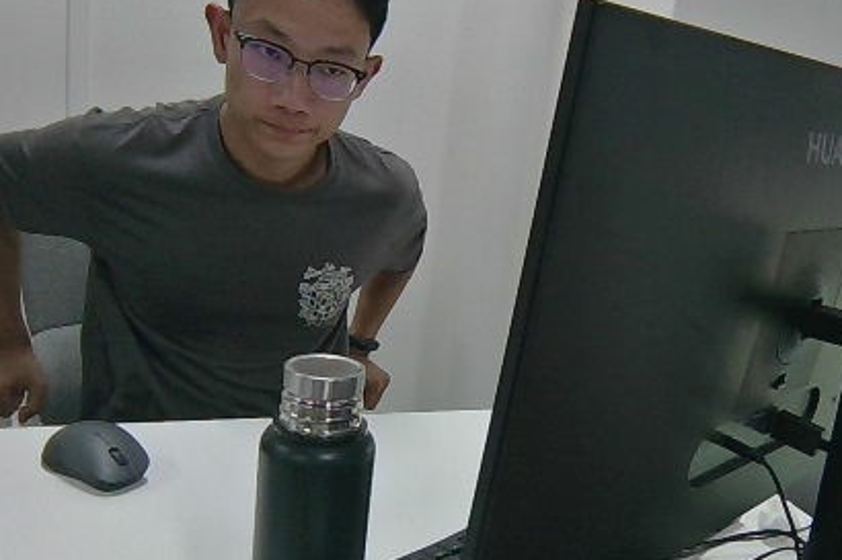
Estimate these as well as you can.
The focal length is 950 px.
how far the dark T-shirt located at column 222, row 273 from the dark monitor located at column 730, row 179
Just about 815mm.
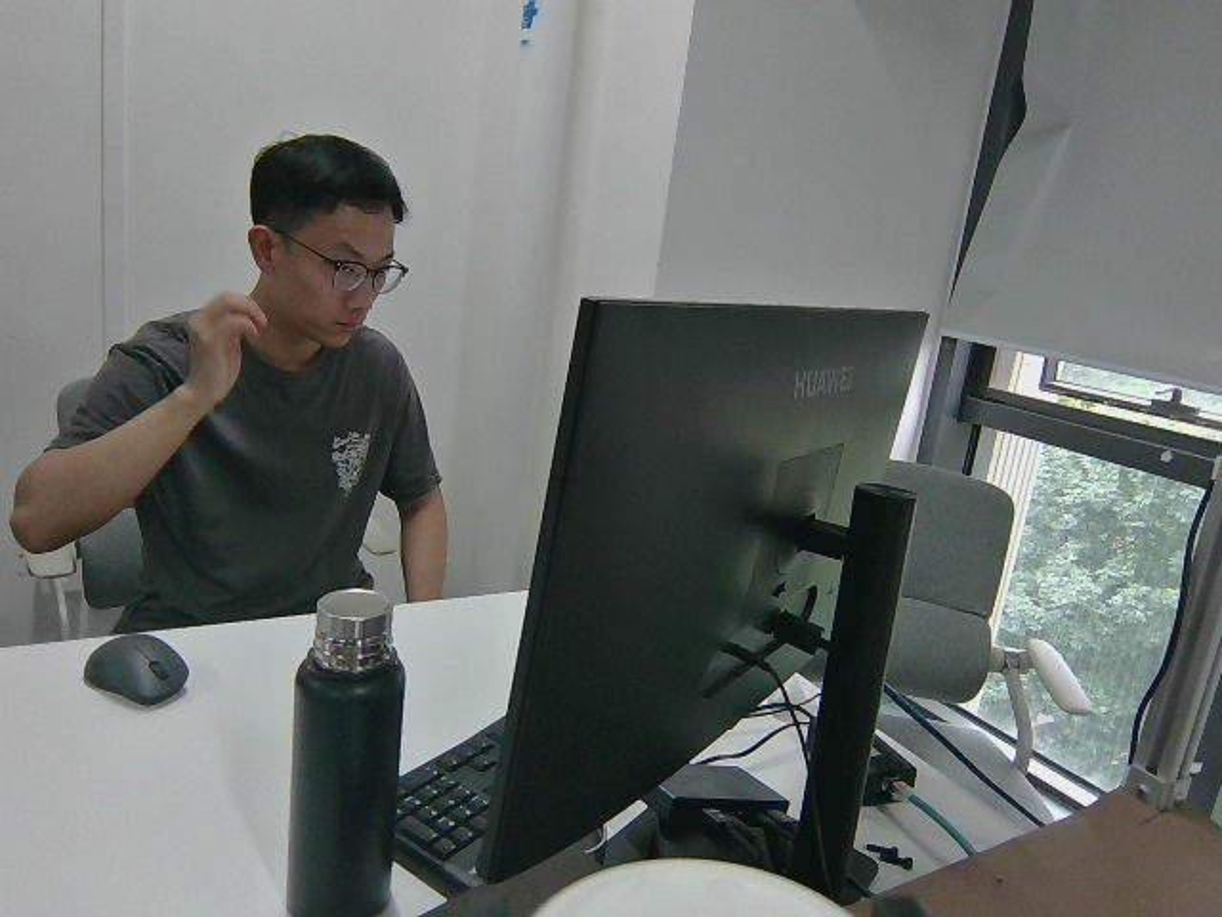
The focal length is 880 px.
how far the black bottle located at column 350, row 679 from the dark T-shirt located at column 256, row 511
Just about 731mm.
